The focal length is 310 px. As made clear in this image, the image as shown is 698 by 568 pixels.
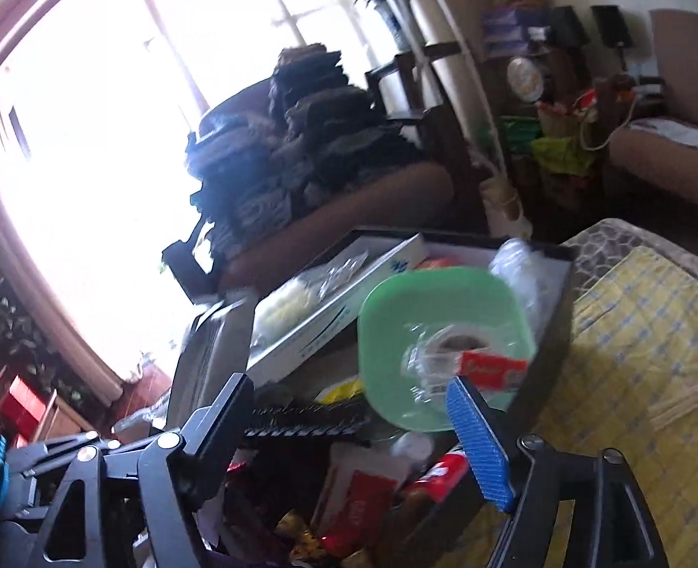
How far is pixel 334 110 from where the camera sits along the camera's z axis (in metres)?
0.854

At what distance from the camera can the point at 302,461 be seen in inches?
6.58

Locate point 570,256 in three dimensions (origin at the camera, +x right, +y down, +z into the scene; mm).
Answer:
(179, -24, 204)

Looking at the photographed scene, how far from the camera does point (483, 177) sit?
1.080 meters

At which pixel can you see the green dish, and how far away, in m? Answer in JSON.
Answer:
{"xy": [431, 314], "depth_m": 0.227}

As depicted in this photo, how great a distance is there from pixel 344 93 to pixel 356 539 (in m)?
1.039

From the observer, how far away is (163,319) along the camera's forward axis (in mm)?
1674

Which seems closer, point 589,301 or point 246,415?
point 246,415

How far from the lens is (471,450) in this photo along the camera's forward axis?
0.274 ft

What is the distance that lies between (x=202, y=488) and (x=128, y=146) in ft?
5.790

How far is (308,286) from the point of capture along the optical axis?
0.337 metres

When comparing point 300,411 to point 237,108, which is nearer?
point 300,411

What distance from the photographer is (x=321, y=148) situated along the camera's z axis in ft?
2.847

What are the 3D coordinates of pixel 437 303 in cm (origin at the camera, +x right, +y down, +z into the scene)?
(6.8, 1.5, 23.3)

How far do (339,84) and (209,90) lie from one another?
0.683 meters

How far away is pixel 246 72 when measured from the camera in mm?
1128

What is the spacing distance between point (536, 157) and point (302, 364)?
1.301 m

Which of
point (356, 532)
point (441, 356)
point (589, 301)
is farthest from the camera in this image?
point (589, 301)
